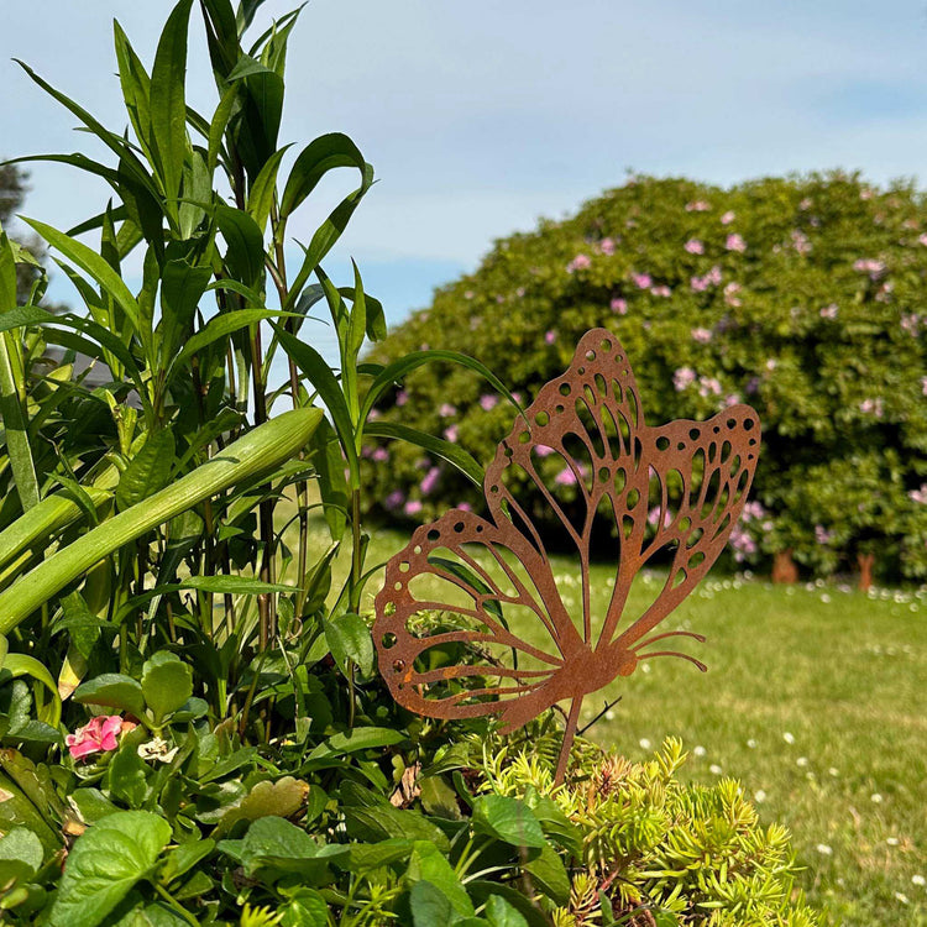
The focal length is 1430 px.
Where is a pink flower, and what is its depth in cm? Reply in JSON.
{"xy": [97, 736], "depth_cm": 77.7}
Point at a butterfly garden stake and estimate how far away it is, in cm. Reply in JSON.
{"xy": [592, 522], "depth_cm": 85.3}
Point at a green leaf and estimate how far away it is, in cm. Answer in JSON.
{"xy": [429, 446], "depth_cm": 83.2}
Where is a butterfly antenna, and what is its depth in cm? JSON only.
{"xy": [675, 654], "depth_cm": 86.9}
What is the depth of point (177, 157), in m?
0.801
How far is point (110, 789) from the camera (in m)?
0.750
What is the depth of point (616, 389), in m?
0.880
